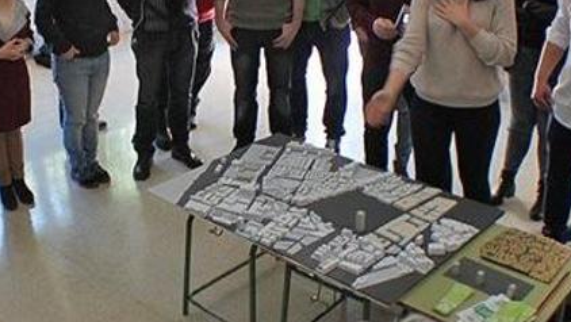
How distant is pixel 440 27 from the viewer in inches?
129

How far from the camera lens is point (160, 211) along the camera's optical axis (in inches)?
166

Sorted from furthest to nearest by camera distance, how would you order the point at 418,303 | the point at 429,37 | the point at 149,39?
the point at 149,39
the point at 429,37
the point at 418,303

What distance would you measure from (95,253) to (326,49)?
1.66 metres

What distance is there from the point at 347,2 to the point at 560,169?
132 cm

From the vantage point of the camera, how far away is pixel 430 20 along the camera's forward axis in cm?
328

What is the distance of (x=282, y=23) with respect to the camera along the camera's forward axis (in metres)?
4.42

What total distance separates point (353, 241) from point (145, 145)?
6.51ft

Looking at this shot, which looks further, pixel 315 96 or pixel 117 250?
pixel 315 96

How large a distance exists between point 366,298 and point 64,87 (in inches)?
86.3

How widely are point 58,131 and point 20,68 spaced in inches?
44.4

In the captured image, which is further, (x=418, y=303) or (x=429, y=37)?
(x=429, y=37)

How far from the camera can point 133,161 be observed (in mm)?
4781

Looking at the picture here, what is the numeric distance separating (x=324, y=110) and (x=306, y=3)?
0.80 m

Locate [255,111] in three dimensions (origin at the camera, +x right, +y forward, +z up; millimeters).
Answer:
(-169, 4679, 270)

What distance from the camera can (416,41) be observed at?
10.8ft

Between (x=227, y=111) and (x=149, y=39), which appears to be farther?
(x=227, y=111)

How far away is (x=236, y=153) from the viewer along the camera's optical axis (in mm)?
3485

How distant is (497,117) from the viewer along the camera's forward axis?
3434 millimetres

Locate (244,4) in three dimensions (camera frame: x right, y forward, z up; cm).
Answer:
(-21, 440, 81)

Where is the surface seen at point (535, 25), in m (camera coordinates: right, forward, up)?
(1.10, 3.96, 0.61)

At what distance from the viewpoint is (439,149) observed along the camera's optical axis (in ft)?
11.5

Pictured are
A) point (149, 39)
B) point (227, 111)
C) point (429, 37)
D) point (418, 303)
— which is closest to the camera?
point (418, 303)
